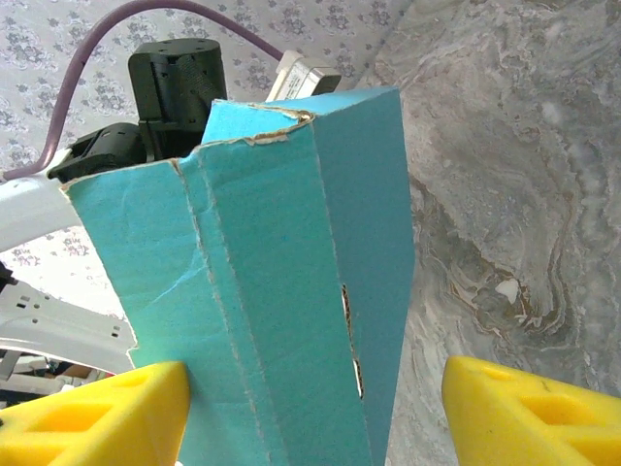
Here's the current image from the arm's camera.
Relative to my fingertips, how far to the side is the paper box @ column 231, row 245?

left 1.6 cm

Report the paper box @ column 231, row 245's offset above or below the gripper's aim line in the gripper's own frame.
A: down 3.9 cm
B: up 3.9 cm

B

